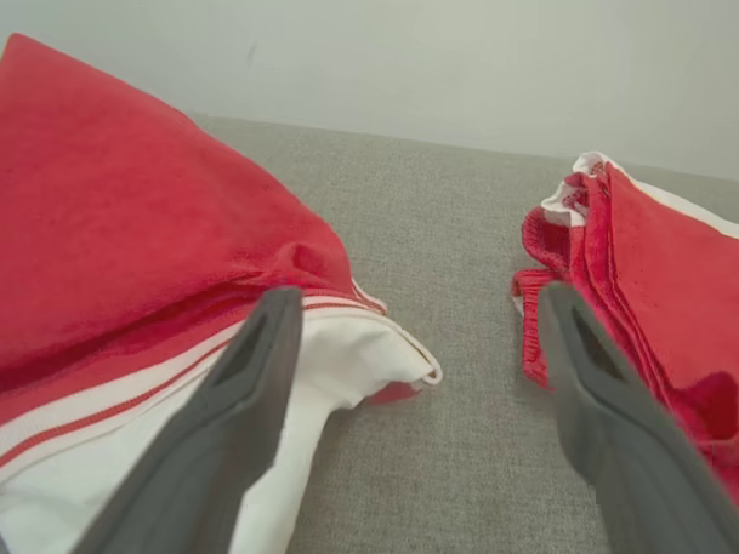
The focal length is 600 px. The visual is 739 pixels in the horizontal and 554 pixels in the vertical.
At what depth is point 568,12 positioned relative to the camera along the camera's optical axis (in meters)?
0.448

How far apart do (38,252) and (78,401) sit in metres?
0.046

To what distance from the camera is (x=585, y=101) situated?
491mm

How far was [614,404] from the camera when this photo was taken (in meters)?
0.079

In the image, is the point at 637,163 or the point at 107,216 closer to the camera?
the point at 107,216

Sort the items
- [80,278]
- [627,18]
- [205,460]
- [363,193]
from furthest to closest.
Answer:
1. [627,18]
2. [363,193]
3. [80,278]
4. [205,460]

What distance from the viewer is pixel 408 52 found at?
502 mm

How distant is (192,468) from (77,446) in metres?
0.118

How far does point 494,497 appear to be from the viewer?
18.9 cm

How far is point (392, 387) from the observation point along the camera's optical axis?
0.217m

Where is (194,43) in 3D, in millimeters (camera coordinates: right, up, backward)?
(-154, 209, -538)

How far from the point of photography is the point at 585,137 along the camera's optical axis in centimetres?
51.1

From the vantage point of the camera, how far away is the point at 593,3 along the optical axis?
439 mm

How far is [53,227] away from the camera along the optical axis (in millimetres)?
190

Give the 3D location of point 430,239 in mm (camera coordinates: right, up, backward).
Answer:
(30, 18, -288)

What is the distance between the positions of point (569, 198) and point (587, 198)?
0.41 inches

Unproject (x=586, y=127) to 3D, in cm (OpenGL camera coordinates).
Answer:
(19.3, 13.3, -50.6)

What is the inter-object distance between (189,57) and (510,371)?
45.2 cm

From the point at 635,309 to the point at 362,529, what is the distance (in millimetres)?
110

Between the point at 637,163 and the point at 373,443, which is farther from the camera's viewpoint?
the point at 637,163

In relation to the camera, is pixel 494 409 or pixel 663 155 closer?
pixel 494 409

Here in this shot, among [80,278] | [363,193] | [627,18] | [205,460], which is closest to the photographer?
[205,460]

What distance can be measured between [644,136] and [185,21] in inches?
16.39
